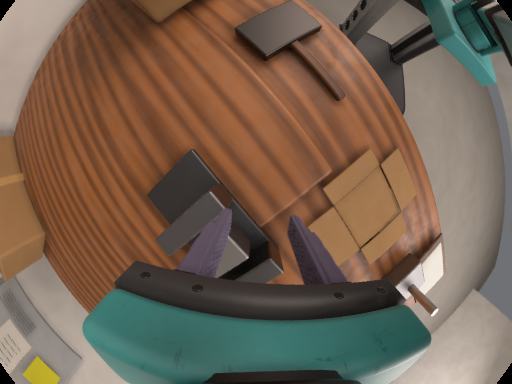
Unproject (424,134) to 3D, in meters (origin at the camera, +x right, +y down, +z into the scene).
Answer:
(1.412, -0.482, 1.044)

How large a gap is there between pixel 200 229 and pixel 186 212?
0.033 meters

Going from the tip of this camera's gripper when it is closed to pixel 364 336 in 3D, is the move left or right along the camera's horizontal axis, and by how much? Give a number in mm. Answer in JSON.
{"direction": "right", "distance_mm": 32}

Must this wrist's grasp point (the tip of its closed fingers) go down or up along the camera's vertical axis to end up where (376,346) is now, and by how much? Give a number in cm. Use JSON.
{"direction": "down", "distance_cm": 1.6}

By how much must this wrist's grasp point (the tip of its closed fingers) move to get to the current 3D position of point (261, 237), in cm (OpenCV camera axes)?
(0.6, 5.2, 13.9)

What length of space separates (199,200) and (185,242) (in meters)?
0.076

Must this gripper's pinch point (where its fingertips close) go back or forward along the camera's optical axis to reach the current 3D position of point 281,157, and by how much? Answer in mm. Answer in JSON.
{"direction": "forward", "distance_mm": 118}

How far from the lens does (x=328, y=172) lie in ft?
1.080

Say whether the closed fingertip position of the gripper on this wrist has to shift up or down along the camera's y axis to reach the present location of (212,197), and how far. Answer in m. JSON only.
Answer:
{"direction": "up", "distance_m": 0.026}

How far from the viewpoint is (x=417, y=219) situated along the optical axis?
371 millimetres

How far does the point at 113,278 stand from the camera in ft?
1.292

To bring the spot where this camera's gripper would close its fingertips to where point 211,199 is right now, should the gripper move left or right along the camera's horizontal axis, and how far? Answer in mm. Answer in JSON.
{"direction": "left", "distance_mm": 68}

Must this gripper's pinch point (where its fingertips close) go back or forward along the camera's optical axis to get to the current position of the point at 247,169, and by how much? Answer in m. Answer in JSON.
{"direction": "forward", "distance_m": 0.123}

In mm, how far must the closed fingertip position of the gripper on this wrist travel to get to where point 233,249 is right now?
106

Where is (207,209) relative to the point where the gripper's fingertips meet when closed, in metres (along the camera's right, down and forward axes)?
(-0.075, -0.009, 0.055)

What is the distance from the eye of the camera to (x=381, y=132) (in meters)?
0.328

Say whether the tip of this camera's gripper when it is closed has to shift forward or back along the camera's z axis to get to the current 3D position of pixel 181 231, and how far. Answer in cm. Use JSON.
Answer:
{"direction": "forward", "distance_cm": 6.3}

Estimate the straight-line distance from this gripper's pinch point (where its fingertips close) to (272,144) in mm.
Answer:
165

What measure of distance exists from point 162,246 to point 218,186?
0.141 meters

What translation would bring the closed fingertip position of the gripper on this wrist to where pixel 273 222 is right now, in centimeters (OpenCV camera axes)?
(3.1, 2.8, 16.5)
